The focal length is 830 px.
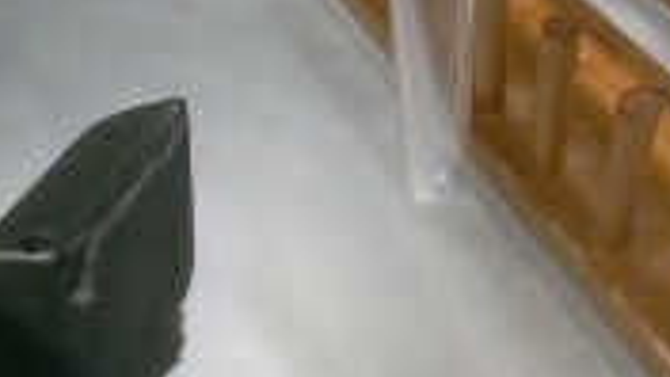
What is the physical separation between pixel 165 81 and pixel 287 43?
4.7 cm

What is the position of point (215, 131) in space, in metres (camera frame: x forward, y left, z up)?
(0.288, 0.041, 0.020)

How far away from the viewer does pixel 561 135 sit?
229 millimetres

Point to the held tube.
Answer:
[428, 17]

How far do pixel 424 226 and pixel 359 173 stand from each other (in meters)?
0.03

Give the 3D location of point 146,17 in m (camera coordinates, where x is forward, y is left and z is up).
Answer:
(0.328, 0.075, 0.069)

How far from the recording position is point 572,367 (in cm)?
22.5

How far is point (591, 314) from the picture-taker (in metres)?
0.23

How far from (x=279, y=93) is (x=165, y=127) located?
0.21 metres

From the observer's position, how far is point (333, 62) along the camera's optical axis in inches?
11.86

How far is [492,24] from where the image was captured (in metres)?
0.23

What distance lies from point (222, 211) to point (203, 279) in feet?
0.08

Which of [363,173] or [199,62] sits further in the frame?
[199,62]

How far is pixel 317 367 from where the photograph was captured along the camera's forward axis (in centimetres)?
23.4

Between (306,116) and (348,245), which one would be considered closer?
(348,245)

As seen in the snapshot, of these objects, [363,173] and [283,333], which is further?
[363,173]

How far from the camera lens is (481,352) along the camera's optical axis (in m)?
0.23

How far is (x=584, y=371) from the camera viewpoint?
22.4cm
